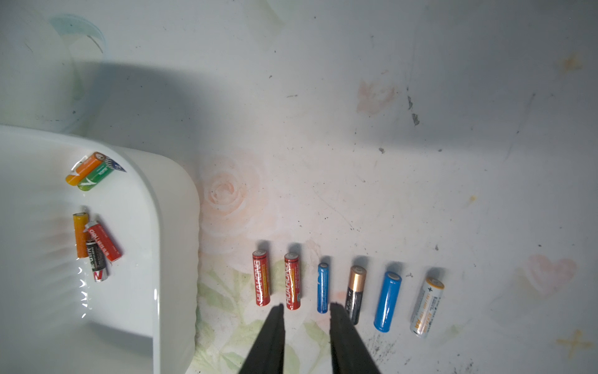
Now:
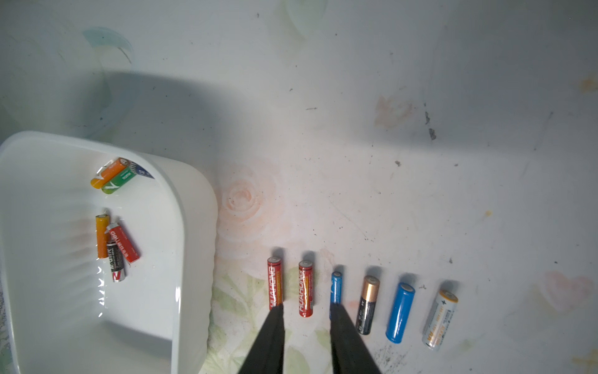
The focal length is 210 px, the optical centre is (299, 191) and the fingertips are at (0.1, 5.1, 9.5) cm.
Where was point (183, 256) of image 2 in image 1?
[159, 251]
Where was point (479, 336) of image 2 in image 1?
[465, 321]
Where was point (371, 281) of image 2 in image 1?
[358, 271]
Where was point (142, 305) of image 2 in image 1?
[126, 304]
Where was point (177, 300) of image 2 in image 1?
[156, 299]
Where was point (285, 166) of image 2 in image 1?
[267, 157]
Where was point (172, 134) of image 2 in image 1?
[150, 127]
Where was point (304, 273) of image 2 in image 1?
[290, 265]
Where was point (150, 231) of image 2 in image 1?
[131, 228]
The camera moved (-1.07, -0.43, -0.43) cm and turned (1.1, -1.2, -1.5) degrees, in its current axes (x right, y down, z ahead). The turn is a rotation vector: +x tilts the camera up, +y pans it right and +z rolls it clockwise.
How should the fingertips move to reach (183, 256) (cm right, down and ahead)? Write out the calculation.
In image 1: (159, 251)
Lens distortion: small
Without the rotation = (159, 251) rotated by (-1.1, 1.2, 1.5) degrees = (163, 251)
Disparity in x = 163 - 183 = -20 px
Pixels from centre = 163 - 299 = -136 px
Depth = (focal length · move right - pixels from centre · move ahead) / disparity = (210 · (-1.07) - (-136) · (-0.43)) / (-20) = (-224.7 - 58.48) / (-20) = -283.18 / (-20) = 14.2 cm
Right of the camera ≈ -7.9 cm
Down from the camera ≈ 4.1 cm
Offset = (right, down, depth) - fingertips = (-7.9, 4.1, 14.2) - (0.1, 5.1, 9.5) = (-8.0, -1.0, 4.7) cm
If I closed now, would that point be between the fingertips? no
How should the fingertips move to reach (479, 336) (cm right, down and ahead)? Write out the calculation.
In image 1: (465, 321)
Lens distortion: small
Without the rotation = (465, 321) rotated by (-1.1, 1.2, 1.5) degrees = (471, 333)
Disparity in x = 471 - 479 = -8 px, too small to triangulate
Depth by eye ≈ 18.8 cm
Right of the camera ≈ 16.2 cm
Down from the camera ≈ 12.1 cm
Offset = (right, down, depth) - fingertips = (16.2, 12.1, 18.8) - (0.1, 5.1, 9.5) = (16.1, 7.0, 9.3) cm
If I closed now, would that point be between the fingertips? no
